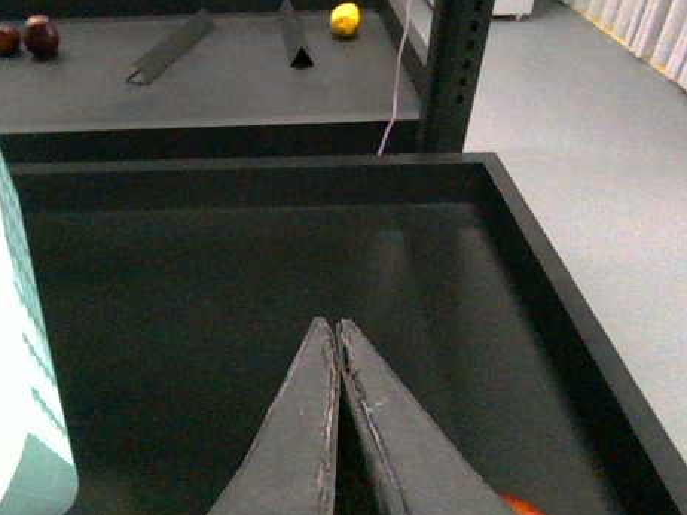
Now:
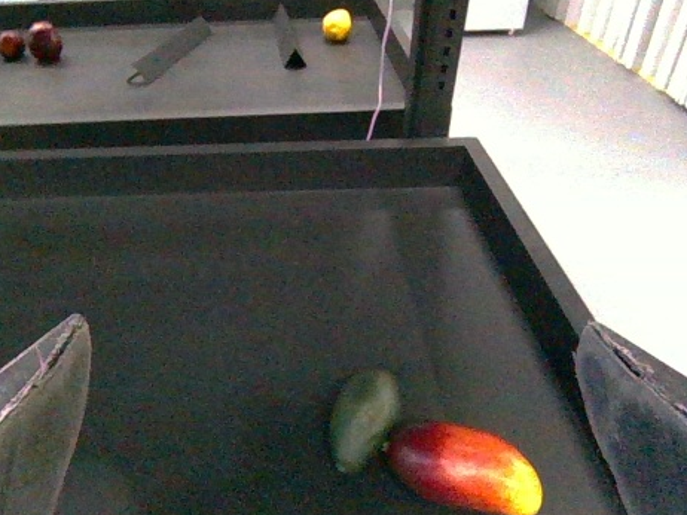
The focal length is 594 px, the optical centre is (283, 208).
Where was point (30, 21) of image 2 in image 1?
[26, 14]
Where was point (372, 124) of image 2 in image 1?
[385, 135]
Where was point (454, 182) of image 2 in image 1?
[471, 199]
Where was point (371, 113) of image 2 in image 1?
[384, 124]
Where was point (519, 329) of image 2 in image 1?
[543, 368]
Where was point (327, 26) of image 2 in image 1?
[335, 20]
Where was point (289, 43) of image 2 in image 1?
[295, 39]
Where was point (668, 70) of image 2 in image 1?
[680, 60]
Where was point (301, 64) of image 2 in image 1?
[308, 63]
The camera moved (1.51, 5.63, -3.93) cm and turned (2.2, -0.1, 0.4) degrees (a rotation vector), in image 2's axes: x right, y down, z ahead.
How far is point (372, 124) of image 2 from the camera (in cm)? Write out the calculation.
Match in image 1: (385, 135)
Lens distortion: small
Without the rotation = (385, 135) rotated by (-2.2, 0.1, -0.4) degrees = (385, 157)
Parallax in y = 157 - 124 = 33 px
Pixels from centre = 157 - 208 = -51 px
Depth = (focal length * move down - pixels from centre * move ahead) / parallax = (594 * 5.63 - (-51) * (-3.93)) / 33 = (3344.22 - 200.43) / 33 = 3143.79 / 33 = 95.3 cm
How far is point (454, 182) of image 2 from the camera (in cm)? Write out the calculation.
Match in image 1: (471, 199)
Lens distortion: small
Without the rotation = (471, 199) rotated by (-2.2, 0.1, -0.4) degrees = (472, 220)
Parallax in y = 220 - 182 = 38 px
Pixels from centre = 220 - 208 = 12 px
Depth = (focal length * move down - pixels from centre * move ahead) / parallax = (594 * 5.63 - 12 * (-3.93)) / 38 = (3344.22 - (-47.16)) / 38 = 3391.38 / 38 = 89.2 cm
